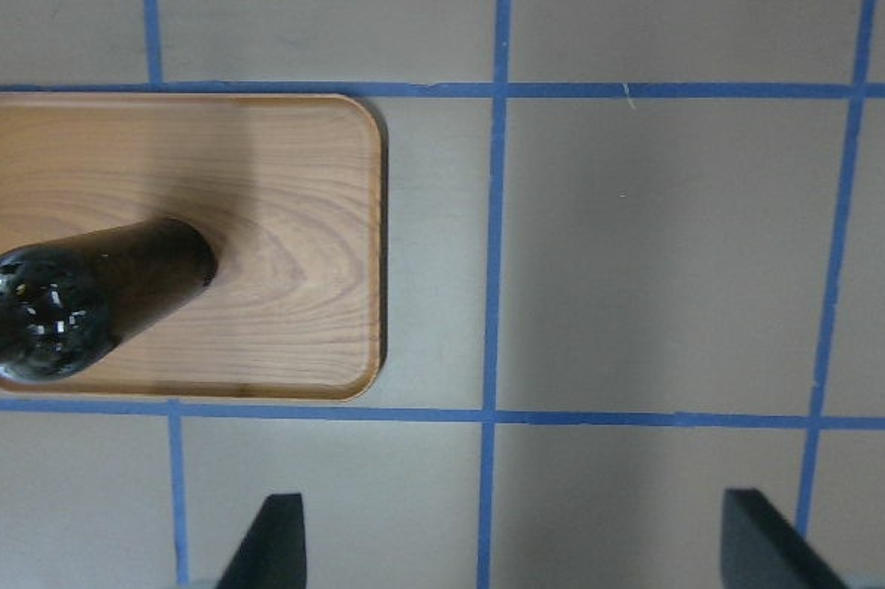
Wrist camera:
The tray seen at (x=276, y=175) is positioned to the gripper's left.
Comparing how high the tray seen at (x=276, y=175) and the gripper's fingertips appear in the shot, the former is higher.
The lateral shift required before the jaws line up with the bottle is 0.20 meters to the left.
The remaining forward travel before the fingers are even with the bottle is 0.17 meters.
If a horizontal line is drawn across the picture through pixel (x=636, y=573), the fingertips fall above it.
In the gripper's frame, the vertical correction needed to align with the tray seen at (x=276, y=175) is 0.08 meters up.
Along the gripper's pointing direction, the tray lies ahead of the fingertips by 0.33 meters.
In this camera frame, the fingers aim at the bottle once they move up.
